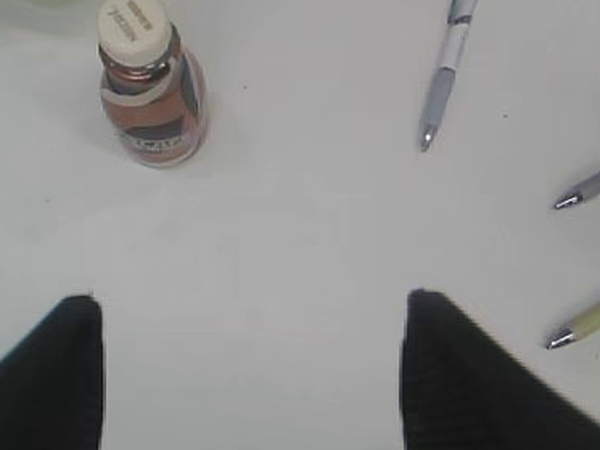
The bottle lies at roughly 14.9 in from the camera.
